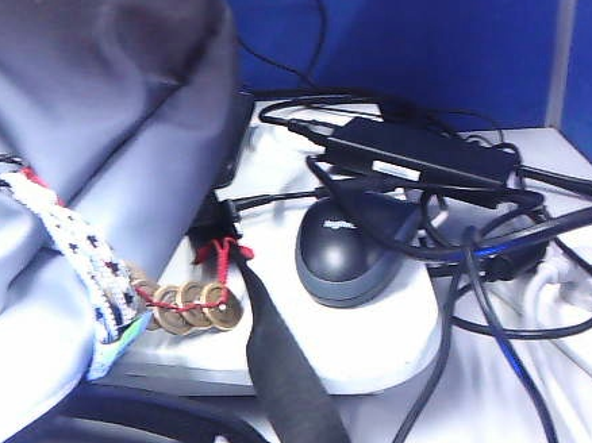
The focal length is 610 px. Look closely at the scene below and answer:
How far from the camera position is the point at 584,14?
0.589 m

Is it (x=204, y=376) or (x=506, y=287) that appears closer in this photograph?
(x=204, y=376)

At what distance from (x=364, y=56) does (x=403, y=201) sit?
33.4 centimetres

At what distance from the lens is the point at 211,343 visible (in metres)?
0.307

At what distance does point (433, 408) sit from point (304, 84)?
1.406ft

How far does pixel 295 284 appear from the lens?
350 millimetres

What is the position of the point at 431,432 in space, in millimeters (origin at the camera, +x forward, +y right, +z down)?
(310, 67, 105)

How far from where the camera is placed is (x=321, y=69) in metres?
0.661

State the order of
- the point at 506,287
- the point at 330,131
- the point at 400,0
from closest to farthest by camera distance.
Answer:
1. the point at 506,287
2. the point at 330,131
3. the point at 400,0

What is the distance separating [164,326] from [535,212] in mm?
256

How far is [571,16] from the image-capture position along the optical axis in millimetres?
614

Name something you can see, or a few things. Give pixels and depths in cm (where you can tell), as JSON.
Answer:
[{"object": "dark mouse", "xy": [342, 259], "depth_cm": 33.3}, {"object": "dark strap", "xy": [295, 404]}]

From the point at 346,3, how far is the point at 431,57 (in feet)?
0.350

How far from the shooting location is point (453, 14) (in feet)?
2.064

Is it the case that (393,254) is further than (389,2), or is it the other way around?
(389,2)

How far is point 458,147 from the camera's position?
0.419m

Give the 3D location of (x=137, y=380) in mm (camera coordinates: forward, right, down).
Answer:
(302, -79, 79)

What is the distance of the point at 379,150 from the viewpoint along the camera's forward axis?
0.412 m
